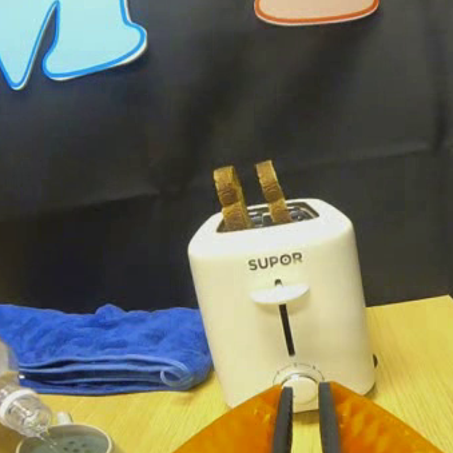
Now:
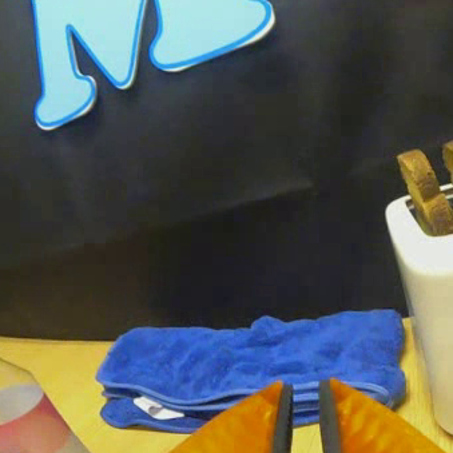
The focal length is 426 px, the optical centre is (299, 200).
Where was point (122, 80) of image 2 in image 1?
[17, 82]
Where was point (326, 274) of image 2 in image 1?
[162, 271]
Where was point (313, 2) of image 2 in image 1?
[185, 32]
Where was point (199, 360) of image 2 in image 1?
[45, 334]
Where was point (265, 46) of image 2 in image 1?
[136, 67]
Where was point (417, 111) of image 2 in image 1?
[258, 137]
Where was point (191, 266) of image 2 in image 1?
[50, 254]
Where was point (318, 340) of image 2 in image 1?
[147, 326]
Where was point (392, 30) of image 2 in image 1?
[245, 63]
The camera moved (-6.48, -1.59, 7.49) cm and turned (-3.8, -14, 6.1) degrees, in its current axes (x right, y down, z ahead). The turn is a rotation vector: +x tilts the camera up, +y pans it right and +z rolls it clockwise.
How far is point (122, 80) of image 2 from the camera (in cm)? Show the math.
In image 1: (17, 82)
Lens distortion: too large to triangulate
Estimated depth ~ 46.2 cm
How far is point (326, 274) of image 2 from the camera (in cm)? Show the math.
In image 1: (162, 271)
Lens distortion: too large to triangulate
Estimated depth ~ 47.5 cm
